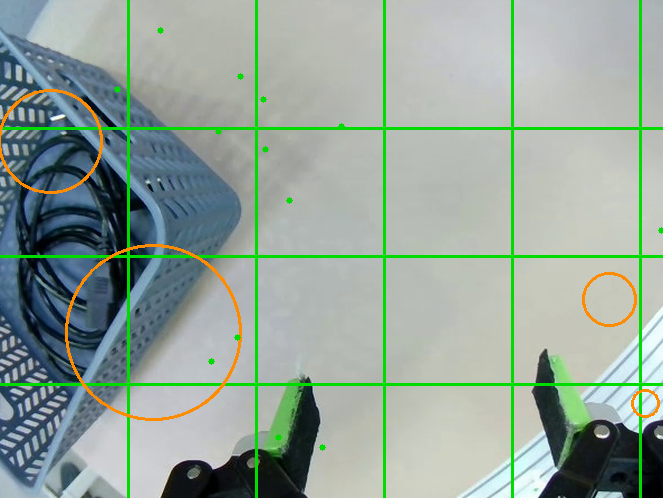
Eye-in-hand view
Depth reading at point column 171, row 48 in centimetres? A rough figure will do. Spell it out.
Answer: twenty-seven centimetres
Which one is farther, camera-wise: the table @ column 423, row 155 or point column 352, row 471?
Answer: point column 352, row 471
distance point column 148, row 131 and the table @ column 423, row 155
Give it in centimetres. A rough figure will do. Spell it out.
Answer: eighteen centimetres
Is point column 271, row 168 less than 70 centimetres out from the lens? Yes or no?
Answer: yes
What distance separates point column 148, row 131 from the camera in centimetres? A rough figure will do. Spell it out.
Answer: twenty-four centimetres
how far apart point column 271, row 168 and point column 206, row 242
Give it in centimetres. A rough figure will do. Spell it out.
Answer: eight centimetres
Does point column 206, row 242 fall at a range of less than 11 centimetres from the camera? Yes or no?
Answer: no
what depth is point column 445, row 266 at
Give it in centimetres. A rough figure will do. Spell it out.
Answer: twenty-eight centimetres
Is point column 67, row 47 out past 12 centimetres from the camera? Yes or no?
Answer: yes
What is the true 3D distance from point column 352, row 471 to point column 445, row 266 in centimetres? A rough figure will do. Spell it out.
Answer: twenty centimetres
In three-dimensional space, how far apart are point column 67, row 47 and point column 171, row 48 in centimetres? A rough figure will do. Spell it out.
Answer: twelve centimetres
